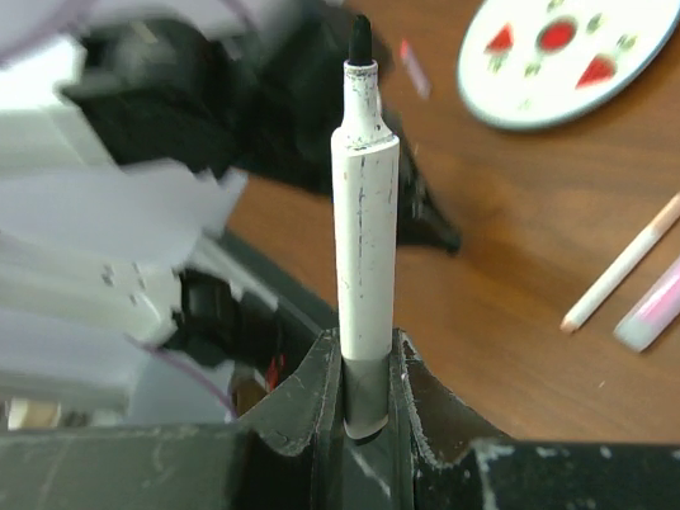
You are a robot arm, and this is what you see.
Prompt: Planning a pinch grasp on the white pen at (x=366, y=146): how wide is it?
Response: 1.2 cm.

